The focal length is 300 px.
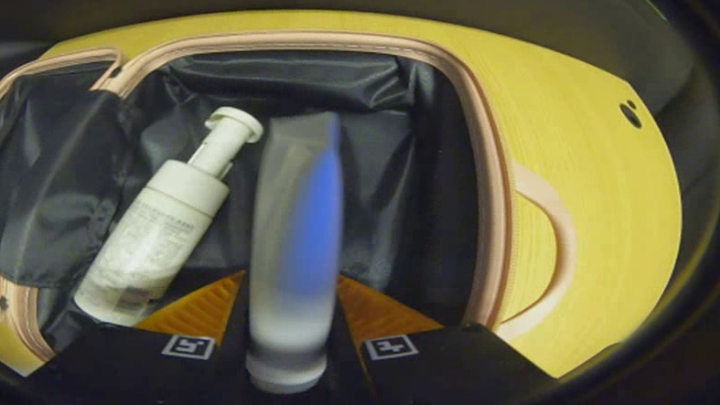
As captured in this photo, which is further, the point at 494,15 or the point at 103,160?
the point at 494,15

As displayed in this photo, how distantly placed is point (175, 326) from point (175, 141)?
138 millimetres

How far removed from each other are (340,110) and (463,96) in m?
0.08

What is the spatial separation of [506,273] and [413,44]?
0.507 ft

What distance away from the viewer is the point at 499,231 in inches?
4.70

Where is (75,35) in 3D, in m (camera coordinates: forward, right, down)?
(0.216, -0.433, -0.301)

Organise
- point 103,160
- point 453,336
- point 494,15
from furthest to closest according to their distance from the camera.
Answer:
point 494,15 > point 103,160 > point 453,336

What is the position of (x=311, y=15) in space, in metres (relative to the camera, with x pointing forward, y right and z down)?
(0.261, -0.040, -0.234)

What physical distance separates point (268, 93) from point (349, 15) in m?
0.19

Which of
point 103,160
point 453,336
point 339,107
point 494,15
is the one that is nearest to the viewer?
point 453,336

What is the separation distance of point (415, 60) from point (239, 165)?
0.14m

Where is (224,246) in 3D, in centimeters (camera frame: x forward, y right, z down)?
(15.2, -7.5, 3.0)

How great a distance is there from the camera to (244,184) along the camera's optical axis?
16.4 cm

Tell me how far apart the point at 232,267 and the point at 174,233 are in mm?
40

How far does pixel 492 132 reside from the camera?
0.441ft

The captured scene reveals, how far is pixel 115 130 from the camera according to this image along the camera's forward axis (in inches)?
4.96

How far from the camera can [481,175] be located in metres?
0.13

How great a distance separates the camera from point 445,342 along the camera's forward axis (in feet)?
0.27

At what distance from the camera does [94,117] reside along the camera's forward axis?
108 mm

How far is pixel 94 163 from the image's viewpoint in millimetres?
114

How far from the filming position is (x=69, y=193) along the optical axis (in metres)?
0.10

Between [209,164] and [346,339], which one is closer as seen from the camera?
[346,339]
